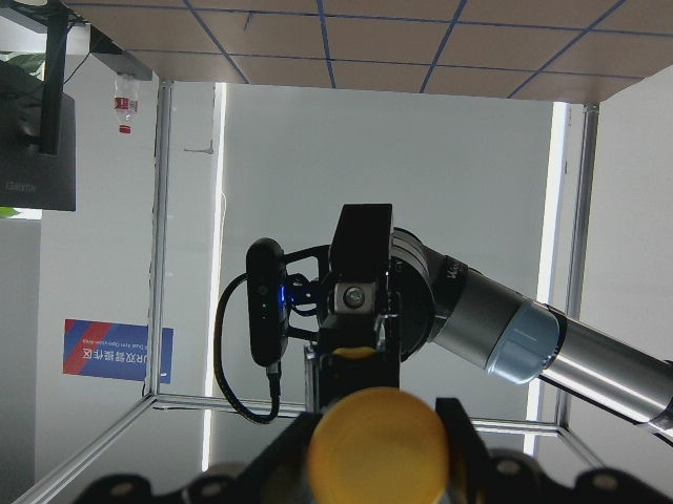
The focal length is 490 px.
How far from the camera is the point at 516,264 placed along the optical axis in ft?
7.50

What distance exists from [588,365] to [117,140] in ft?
7.79

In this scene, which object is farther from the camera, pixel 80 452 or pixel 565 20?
pixel 80 452

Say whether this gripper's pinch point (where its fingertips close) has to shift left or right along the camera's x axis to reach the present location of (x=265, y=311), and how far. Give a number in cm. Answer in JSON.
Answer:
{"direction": "left", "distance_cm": 6.4}

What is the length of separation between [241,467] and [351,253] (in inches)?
4.93

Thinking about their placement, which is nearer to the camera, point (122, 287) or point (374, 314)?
point (374, 314)

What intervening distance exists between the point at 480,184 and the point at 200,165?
52.30 inches

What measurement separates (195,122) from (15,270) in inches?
47.96

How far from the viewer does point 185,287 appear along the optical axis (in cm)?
238.8

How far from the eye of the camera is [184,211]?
2.36 metres

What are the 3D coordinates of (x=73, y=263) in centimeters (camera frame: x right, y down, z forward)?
(-134.0, 7.1, 241.2)

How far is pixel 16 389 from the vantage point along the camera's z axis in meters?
2.52

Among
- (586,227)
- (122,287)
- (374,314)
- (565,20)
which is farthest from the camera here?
(122,287)

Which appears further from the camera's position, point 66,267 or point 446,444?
point 66,267

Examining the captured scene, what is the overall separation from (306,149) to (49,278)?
1.44 m

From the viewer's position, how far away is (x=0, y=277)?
2.49m

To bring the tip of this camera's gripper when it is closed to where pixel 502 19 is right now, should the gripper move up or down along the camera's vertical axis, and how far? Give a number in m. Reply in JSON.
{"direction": "up", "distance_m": 0.464}

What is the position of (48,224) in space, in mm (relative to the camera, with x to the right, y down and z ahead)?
(-1458, -122, 2407)

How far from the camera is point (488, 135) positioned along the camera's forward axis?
2244 millimetres

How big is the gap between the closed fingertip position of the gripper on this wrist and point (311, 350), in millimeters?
52

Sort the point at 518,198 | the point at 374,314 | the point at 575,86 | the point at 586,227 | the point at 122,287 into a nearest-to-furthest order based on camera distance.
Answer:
the point at 374,314, the point at 575,86, the point at 586,227, the point at 518,198, the point at 122,287

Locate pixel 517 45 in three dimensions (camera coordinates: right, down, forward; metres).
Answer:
(0.349, -0.406, 0.969)

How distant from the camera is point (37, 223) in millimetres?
2448

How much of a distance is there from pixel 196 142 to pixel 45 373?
1411 millimetres

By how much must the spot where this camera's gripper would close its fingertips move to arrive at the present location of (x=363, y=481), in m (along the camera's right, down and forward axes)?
(-0.006, -0.003, -0.040)

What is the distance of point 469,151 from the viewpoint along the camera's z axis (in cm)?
225.6

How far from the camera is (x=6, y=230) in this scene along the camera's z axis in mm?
2470
